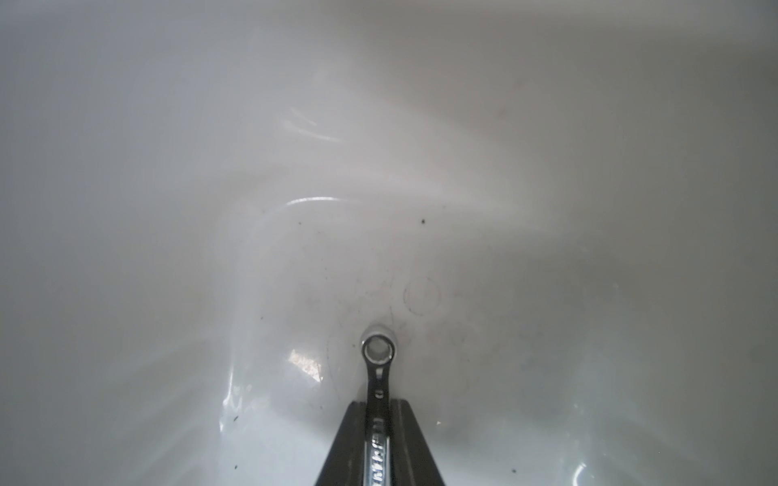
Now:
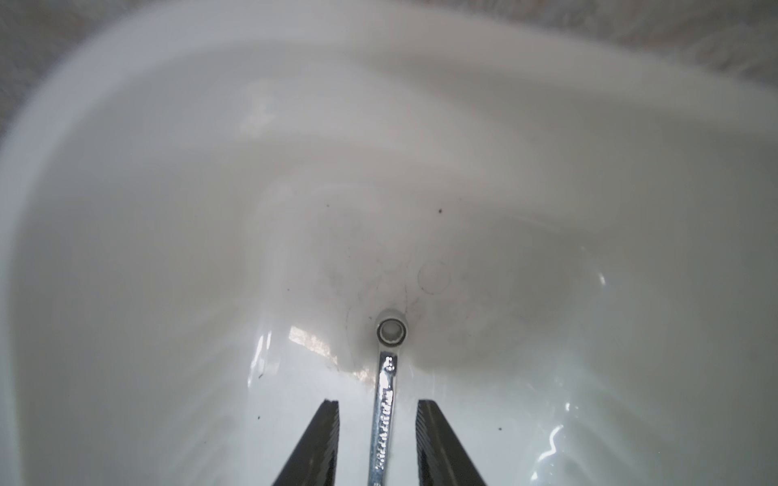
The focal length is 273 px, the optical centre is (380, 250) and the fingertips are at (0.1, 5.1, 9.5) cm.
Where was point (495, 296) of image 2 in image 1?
[493, 314]
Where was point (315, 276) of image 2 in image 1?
[291, 300]
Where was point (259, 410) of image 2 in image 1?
[236, 459]
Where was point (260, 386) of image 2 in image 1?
[236, 430]
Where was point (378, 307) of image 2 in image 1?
[361, 330]
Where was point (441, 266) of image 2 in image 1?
[428, 282]
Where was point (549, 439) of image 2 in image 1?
[572, 480]
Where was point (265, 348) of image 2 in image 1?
[239, 385]
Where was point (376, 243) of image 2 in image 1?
[355, 260]
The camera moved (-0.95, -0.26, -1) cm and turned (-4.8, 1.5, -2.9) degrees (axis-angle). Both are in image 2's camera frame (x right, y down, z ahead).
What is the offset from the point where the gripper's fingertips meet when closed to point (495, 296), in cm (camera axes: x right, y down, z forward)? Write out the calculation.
Same point in image 1: (493, 314)
Lens distortion: small
With the camera's turn undone = (493, 314) rotated by (4.8, -1.5, 2.9) degrees = (480, 295)
Shift in x = 480 - 495 = -15 px
Pixels from centre = 480 - 380 = 100 px
Depth = (focal length * move right - pixels from centre * move ahead) / shift = (273 * (-0.95) - 100 * (-1)) / (-15) = (-259.35 - (-100)) / (-15) = -159.35 / (-15) = 10.6 cm
Right of the camera = (x - centre x) * depth / focal length = (495 - 380) * 10.6 / 273 = 4.5 cm
Down from the camera = (y - centre y) * depth / focal length = (296 - 250) * 10.6 / 273 = 1.8 cm
Offset = (right, down, depth) - fingertips = (4.5, 1.8, 10.6) - (0.1, 5.1, 9.5) = (4.4, -3.3, 1.1) cm
Between the fingers? no
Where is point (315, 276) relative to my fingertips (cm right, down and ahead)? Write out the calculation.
Same point in image 1: (291, 300)
Lens distortion: small
With the camera's turn undone = (291, 300) rotated by (4.8, -1.5, 2.9) degrees = (282, 272)
Shift in x = 282 - 315 = -33 px
Pixels from centre = 282 - 380 = -98 px
Depth = (focal length * move right - pixels from centre * move ahead) / shift = (273 * (-0.95) - (-98) * (-1)) / (-33) = (-259.35 - 98) / (-33) = -357.35 / (-33) = 10.8 cm
Right of the camera = (x - centre x) * depth / focal length = (315 - 380) * 10.8 / 273 = -2.6 cm
Down from the camera = (y - centre y) * depth / focal length = (276 - 250) * 10.8 / 273 = 1.0 cm
Offset = (right, down, depth) - fingertips = (-2.6, 1.0, 10.8) - (0.1, 5.1, 9.5) = (-2.7, -4.1, 1.3) cm
Between the fingers? no
